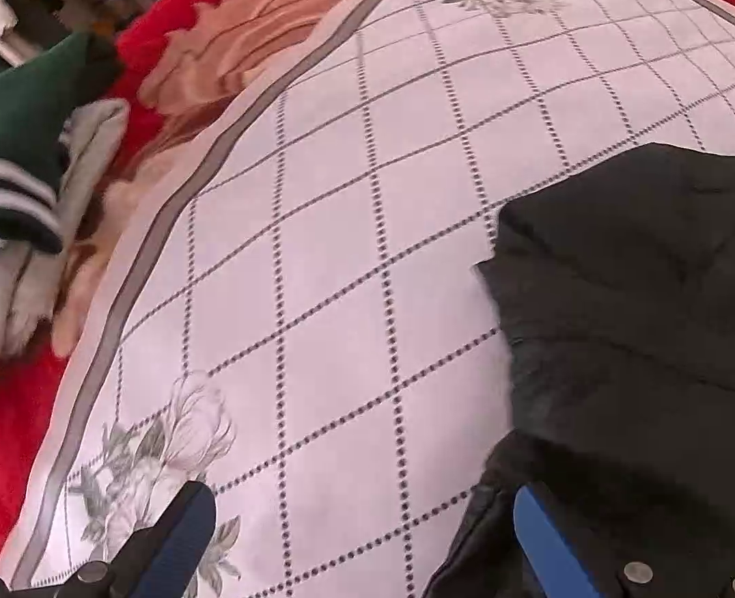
> How far does the point at 548,128 lie from the point of view of this shot (cm)? No need to be exact.
22 cm
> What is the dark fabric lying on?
A pale patterned cloth
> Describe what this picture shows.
A gripper with two blue and black fingers is above a pale cloth with a grid and flower pattern, with a dark piece of fabric on the right and other folded cloths and red fabric at the upper left.
> What is the distance between the camera and the white checked bedspread located at 331,286 (cm)? No need to be exact.
21 cm
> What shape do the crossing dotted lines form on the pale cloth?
Diamonds
